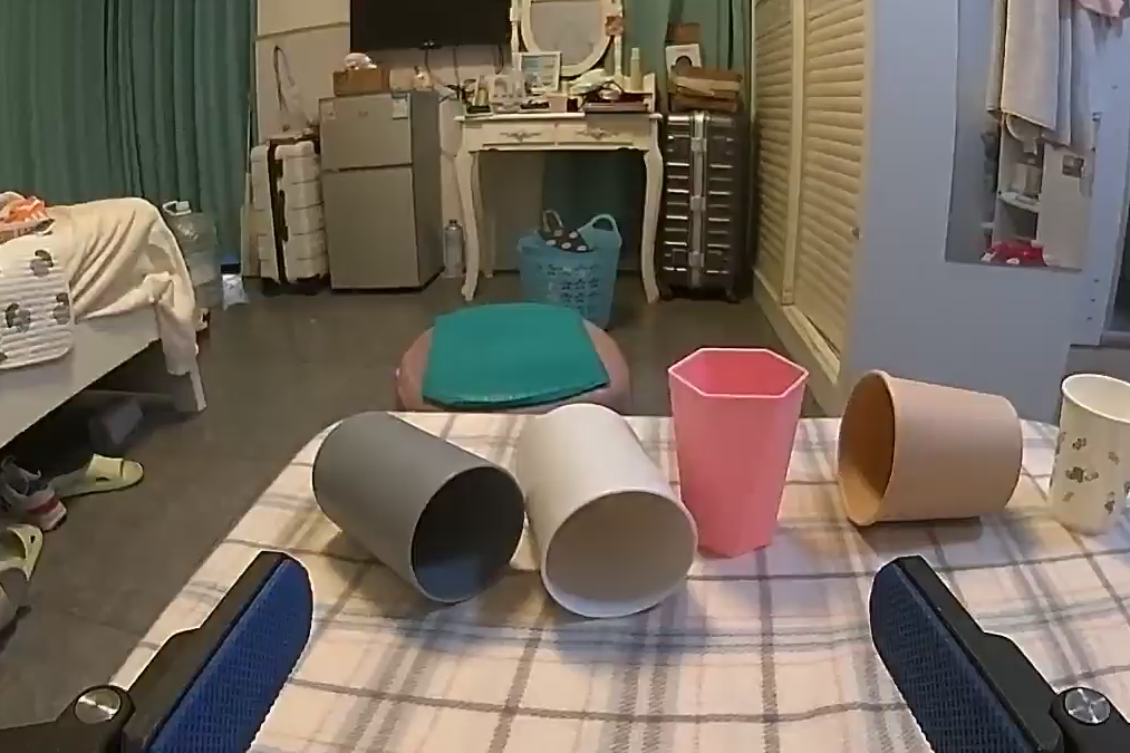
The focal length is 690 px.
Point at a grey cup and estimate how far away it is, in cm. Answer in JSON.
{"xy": [380, 470], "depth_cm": 31.3}
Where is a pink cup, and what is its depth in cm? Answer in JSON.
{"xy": [734, 399], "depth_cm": 30.9}
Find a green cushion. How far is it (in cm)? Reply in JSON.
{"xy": [511, 354], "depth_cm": 75.0}
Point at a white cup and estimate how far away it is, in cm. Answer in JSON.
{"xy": [1112, 420], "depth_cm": 30.2}
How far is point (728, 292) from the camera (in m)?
2.58
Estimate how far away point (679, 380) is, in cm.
32.8
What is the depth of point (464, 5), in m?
2.58
